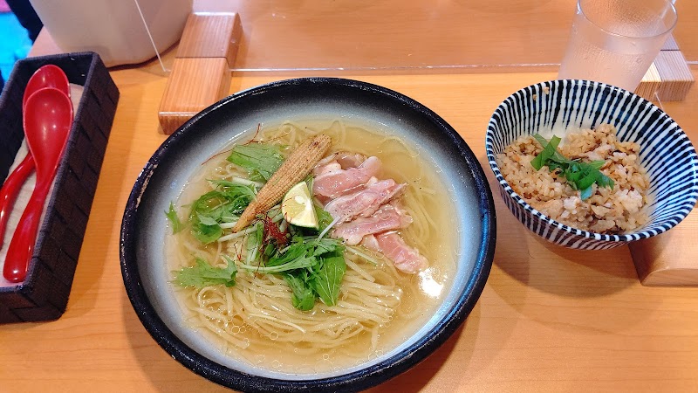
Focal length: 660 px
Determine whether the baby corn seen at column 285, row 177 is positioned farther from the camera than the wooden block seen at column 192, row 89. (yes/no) no
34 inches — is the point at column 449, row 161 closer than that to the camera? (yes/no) yes
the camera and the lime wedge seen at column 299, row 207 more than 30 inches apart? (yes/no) no
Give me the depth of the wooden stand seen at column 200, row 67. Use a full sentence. The range from the camera to the wooden stand seen at column 200, row 67 is 18.8 inches.
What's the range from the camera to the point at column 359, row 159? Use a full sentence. The distance from the camera to the point at column 359, row 159 is 16.2 inches.
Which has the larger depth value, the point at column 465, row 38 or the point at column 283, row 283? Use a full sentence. From the camera's viewpoint, the farther of the point at column 465, row 38 and the point at column 283, row 283 is the point at column 465, row 38.
